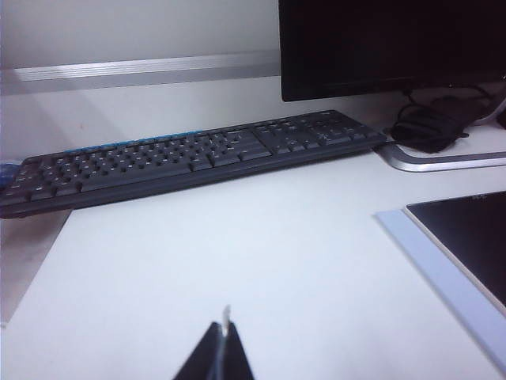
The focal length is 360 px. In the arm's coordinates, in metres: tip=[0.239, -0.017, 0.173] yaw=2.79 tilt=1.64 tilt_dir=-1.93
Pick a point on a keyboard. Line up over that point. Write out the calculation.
Keyboard: at (190, 154)
Spot straight below the gripper: below the image
Error right in the image ≈ -0.076 m
Error up in the image ≈ 0.329 m
Image right, in the arm's axes = (cos(yaw), sin(yaw)) = (cos(2.79), sin(2.79)) = (-0.939, 0.344)
Image up, in the arm's axes = (-sin(yaw), cos(yaw)) = (-0.344, -0.939)
Move = error right × image right + error up × image up = -0.076 × (-0.939, 0.344) + 0.329 × (-0.344, -0.939) = (-0.042, -0.335) m
New position = tip + move = (0.239, -0.017) + (-0.042, -0.335) = (0.197, -0.352) m
Length of the move = √((-0.042)² + (-0.335)²) = 0.338 m
Lined up already (within 0.02 m)? 0.338 ≥ 0.02, so no
